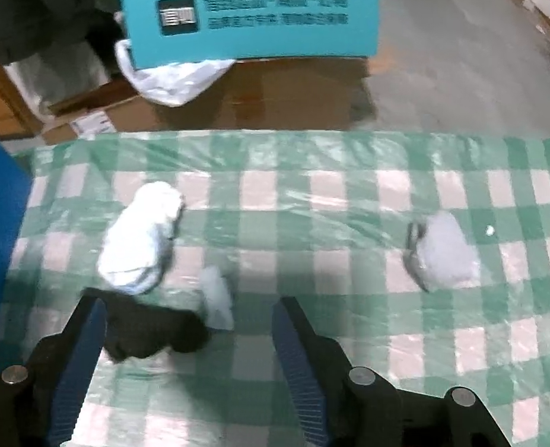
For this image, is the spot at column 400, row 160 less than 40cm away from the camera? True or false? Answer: true
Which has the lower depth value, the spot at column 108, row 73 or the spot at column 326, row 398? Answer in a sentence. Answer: The spot at column 108, row 73 and the spot at column 326, row 398 differ in depth, and the closer of them is the spot at column 326, row 398.
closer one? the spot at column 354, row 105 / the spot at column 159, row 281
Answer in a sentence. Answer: Of the spot at column 354, row 105 and the spot at column 159, row 281, nearest the camera position is the spot at column 159, row 281.
